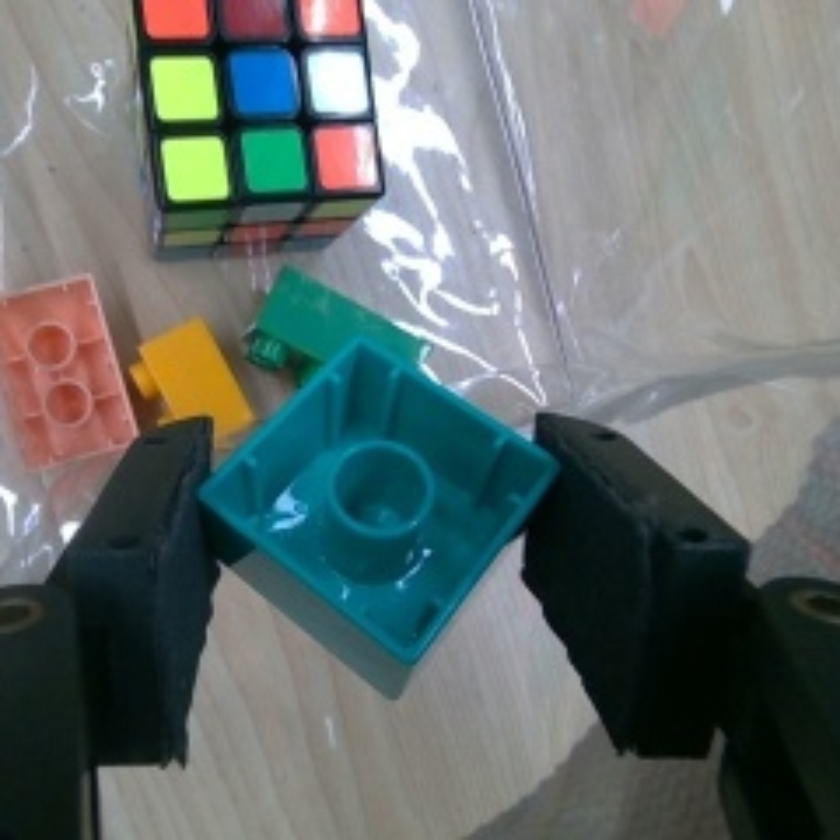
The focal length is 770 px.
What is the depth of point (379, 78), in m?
0.24
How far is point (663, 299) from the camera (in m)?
0.27
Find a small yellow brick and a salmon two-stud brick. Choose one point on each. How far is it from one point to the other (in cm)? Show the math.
Small yellow brick: pixel (197, 376), depth ≈ 20.1 cm
Salmon two-stud brick: pixel (61, 372), depth ≈ 20.3 cm
Offset across the image ≈ 3.7 cm
Depth offset = 20.3 − 20.1 = 0.2 cm
Distance = √(offset across the image² + depth offset²) = √(3.7² + 0.2²) = 3.7 cm
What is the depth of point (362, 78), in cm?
18.3
